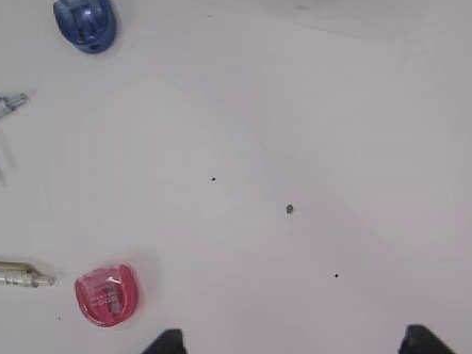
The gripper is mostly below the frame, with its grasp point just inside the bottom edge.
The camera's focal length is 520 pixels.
Shift needed to aim at the blue sharpener located at (85, 18), excluding any forward motion? Round it.
0.13 m left and 0.06 m up
Check whether the pink pencil sharpener located at (107, 290) sits less than 0.11 m away from the jaw tips.
No
What's the forward offset of the blue sharpener located at (85, 18) from the fingertips along the tool axis? Round it.
0.29 m
